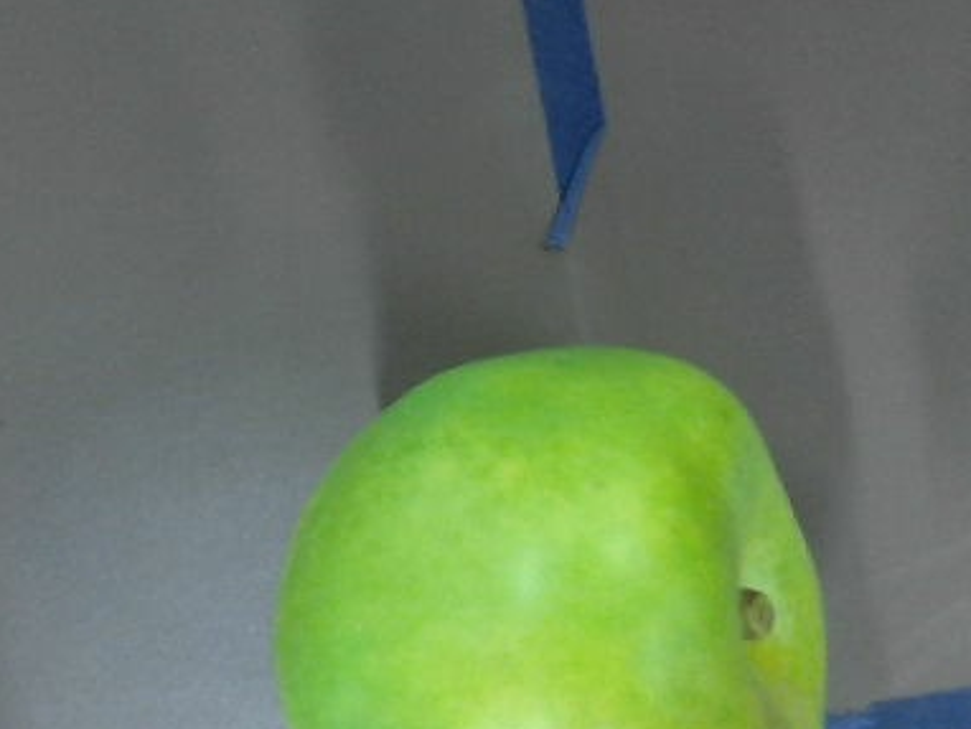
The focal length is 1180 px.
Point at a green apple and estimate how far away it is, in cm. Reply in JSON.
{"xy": [550, 631], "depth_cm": 14.6}
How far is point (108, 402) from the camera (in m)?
0.216
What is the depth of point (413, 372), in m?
0.210
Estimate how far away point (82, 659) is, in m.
0.228
